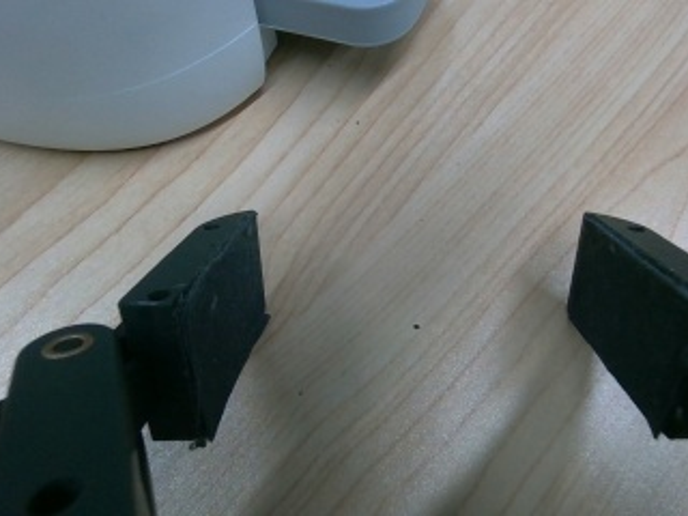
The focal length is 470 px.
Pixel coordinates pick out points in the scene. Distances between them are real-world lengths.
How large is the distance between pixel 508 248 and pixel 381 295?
3.3 centimetres

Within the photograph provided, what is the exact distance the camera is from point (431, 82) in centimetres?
13.3

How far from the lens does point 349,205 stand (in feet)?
0.383

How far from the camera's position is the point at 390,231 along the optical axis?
4.45 inches

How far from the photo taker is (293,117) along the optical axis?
0.130 metres

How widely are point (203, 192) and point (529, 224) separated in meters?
0.082

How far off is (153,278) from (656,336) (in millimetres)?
74

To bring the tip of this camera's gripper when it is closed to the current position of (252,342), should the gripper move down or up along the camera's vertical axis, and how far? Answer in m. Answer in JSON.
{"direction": "down", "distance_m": 0.021}

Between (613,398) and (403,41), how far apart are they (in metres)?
0.113

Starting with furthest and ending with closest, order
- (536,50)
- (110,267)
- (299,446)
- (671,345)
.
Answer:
(536,50) → (110,267) → (299,446) → (671,345)

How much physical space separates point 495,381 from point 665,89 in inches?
4.03

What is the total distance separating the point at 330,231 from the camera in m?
0.114

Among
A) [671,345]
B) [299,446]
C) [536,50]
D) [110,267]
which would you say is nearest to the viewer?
[671,345]

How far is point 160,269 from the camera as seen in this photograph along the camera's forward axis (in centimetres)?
7.5

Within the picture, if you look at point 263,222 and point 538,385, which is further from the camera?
point 263,222

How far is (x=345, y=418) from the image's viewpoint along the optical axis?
0.313 ft

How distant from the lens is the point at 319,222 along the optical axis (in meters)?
0.115

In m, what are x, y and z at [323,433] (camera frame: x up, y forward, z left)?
(-0.035, 0.094, 0.004)

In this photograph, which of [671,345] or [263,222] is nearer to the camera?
[671,345]

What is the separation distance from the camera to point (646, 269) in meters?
0.065

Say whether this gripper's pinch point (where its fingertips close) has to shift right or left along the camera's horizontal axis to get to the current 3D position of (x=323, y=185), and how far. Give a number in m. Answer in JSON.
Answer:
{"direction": "left", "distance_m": 0.020}

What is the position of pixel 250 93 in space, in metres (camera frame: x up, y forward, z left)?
(0.044, 0.128, 0.025)

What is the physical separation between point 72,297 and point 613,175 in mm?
135

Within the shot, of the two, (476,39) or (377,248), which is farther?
(476,39)

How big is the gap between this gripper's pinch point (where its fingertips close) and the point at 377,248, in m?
0.008

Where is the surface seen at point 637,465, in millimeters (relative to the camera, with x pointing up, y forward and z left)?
(-41, 87, -58)

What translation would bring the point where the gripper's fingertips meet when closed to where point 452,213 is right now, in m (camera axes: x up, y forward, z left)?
(0.006, 0.007, -0.012)
